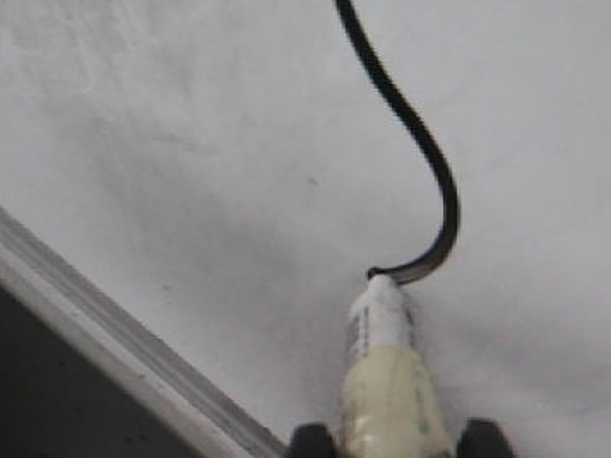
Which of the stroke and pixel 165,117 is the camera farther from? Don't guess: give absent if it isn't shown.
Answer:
pixel 165,117
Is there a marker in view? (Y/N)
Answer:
Y
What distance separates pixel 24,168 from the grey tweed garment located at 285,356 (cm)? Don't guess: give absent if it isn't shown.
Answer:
absent
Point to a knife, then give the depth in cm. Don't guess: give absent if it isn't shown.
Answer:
absent
